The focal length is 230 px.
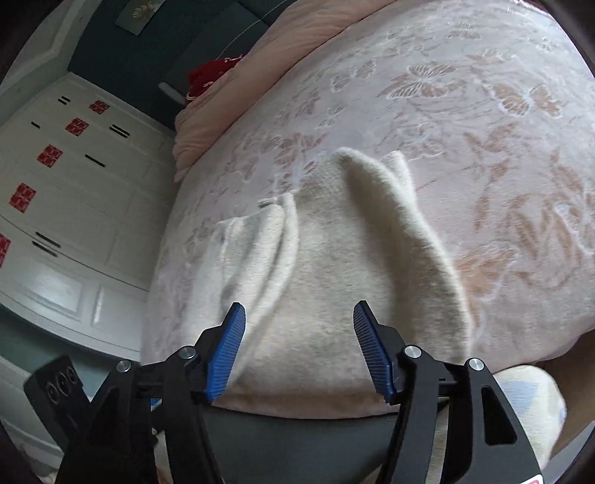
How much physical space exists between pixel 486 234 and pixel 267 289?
0.211m

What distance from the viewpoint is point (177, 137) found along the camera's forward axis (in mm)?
1088

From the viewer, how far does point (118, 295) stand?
104.9cm

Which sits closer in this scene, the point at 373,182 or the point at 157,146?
the point at 373,182

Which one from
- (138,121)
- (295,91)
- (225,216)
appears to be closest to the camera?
(225,216)

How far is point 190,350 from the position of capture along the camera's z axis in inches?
2.95

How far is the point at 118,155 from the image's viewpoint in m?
1.323

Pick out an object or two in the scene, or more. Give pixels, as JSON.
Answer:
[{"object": "bedspread", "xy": [483, 123]}]

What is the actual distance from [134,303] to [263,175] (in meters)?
1.269

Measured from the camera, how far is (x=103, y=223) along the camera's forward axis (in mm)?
1111

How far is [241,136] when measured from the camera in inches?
26.93

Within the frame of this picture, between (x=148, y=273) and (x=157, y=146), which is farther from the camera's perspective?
(x=157, y=146)

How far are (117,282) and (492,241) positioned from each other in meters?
1.595

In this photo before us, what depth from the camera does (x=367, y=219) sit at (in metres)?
0.200

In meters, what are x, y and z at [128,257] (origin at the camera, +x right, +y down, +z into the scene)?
(-1.126, 0.052, 1.201)

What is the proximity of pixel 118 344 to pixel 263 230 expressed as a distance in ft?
4.366

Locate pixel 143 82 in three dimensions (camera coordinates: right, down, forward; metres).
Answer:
(-1.462, -1.559, 1.329)

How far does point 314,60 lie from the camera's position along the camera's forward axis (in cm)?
62.2
